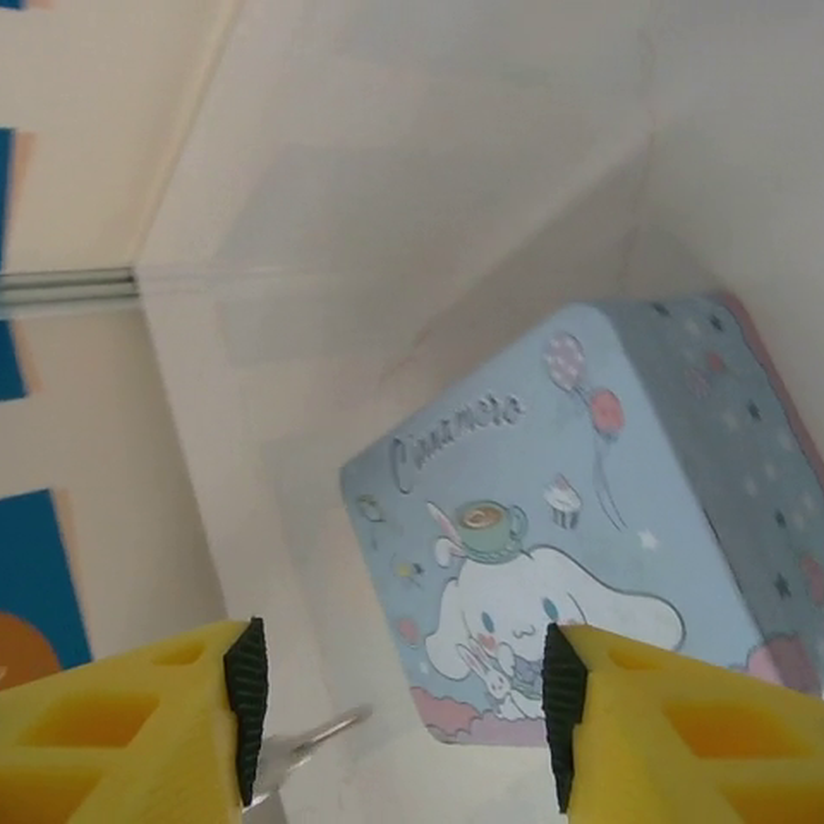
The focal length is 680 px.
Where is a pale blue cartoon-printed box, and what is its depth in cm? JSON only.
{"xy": [624, 479], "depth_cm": 18.8}
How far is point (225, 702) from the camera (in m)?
0.076
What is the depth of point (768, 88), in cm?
20.9
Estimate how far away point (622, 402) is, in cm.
18.4
